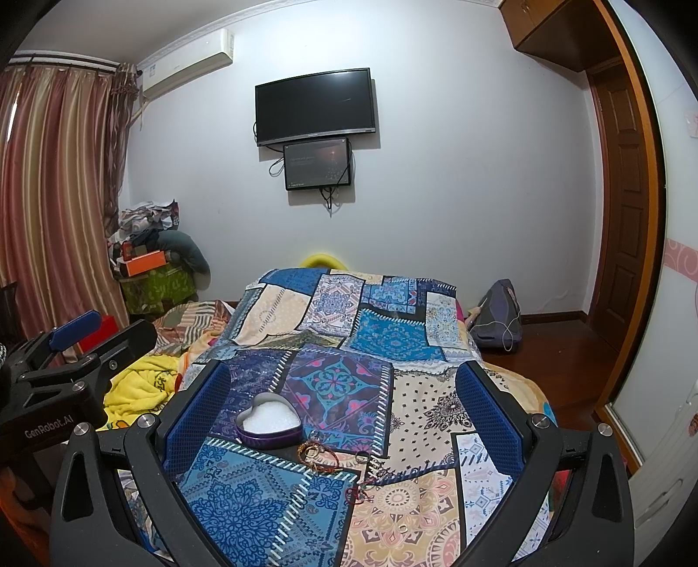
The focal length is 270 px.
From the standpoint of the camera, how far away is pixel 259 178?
1.60 metres

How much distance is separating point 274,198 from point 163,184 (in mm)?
999

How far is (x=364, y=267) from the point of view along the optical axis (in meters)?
1.71

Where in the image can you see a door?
[624,210]

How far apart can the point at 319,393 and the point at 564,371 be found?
157.2cm

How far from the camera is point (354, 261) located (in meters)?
1.70

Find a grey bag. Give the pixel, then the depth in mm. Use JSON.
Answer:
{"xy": [497, 319], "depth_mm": 1392}

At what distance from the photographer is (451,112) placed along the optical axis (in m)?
1.29

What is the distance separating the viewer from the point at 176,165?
5.335 feet

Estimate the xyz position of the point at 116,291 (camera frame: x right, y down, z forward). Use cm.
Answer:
(-162.0, 1.8, 145.8)

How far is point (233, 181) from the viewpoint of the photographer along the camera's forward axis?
162.5 centimetres

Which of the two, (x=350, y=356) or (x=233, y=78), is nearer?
(x=350, y=356)

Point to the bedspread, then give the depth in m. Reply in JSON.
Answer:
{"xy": [271, 502], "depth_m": 0.245}

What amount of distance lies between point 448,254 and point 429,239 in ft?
0.53

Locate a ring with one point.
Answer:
(362, 457)

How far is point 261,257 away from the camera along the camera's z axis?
5.826 feet

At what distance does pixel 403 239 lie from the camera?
161.3 cm

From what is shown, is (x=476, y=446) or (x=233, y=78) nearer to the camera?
(x=476, y=446)

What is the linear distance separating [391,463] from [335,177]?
1457 mm

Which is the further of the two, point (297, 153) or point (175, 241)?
point (175, 241)

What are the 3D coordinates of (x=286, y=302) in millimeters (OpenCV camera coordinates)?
(-180, 48, 902)
